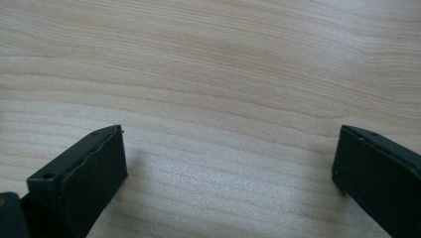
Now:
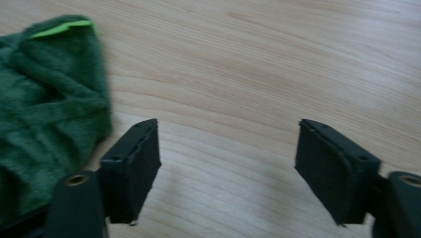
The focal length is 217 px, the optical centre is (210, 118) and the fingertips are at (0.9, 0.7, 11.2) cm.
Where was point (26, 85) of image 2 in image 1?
out of view
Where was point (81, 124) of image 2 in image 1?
out of view
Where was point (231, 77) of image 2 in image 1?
[136, 43]
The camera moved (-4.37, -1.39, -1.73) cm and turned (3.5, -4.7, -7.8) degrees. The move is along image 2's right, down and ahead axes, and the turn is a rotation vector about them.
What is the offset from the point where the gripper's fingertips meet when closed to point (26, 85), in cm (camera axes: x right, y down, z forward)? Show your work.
In image 1: out of view, so can't triangulate
Estimated depth: about 13.3 cm
Right of the camera = (x - centre x) * depth / focal length = (26 - 210) * 13.3 / 217 = -11.3 cm
Down from the camera = (y - centre y) * depth / focal length = (85 - 118) * 13.3 / 217 = -2.0 cm
Offset = (right, down, depth) - fingertips = (-11.3, -2.0, 13.3) - (0.9, 0.7, 11.2) = (-12.2, -2.7, 2.1) cm
Is that point where the fingertips would close? no
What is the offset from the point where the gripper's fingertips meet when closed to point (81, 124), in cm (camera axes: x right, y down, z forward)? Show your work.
In image 1: out of view, so can't triangulate
Estimated depth: about 12.4 cm
Right of the camera = (x - centre x) * depth / focal length = (81 - 210) * 12.4 / 217 = -7.4 cm
Down from the camera = (y - centre y) * depth / focal length = (124 - 118) * 12.4 / 217 = 0.3 cm
Offset = (right, down, depth) - fingertips = (-7.4, 0.3, 12.4) - (0.9, 0.7, 11.2) = (-8.3, -0.4, 1.2) cm
Is that point where the fingertips would close? no
